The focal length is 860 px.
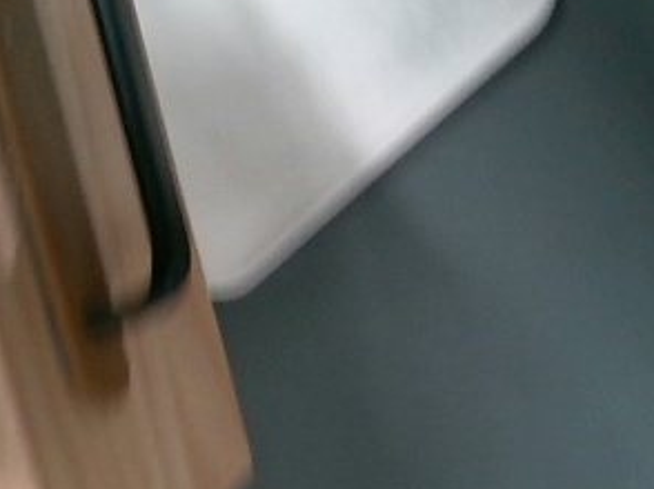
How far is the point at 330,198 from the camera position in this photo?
1.592ft

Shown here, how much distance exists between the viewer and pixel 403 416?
1.611ft

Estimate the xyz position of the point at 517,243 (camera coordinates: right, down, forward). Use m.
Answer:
(0.103, 0.000, 0.467)

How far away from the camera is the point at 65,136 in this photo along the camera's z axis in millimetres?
238

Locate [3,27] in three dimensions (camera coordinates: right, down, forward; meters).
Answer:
(-0.086, -0.058, 0.231)

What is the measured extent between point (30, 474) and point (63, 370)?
0.030 m

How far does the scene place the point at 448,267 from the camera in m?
0.477

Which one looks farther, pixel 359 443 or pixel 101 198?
pixel 359 443

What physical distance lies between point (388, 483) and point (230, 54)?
0.264 metres

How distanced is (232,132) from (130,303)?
26.7cm

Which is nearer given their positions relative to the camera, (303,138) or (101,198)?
(101,198)

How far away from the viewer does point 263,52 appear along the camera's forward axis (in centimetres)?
48.6

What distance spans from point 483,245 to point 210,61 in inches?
7.33

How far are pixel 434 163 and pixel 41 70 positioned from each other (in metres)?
0.274

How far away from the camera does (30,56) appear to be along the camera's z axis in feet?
0.765

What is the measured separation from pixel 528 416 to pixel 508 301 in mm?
67

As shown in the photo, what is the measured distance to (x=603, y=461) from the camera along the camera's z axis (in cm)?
46.8

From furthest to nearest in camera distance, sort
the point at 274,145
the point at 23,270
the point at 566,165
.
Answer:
the point at 274,145
the point at 566,165
the point at 23,270

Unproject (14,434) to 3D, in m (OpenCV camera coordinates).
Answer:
(-0.079, 0.048, 0.214)

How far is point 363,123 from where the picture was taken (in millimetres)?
478

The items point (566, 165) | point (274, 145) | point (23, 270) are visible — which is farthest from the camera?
point (274, 145)

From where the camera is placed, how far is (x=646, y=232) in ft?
1.482
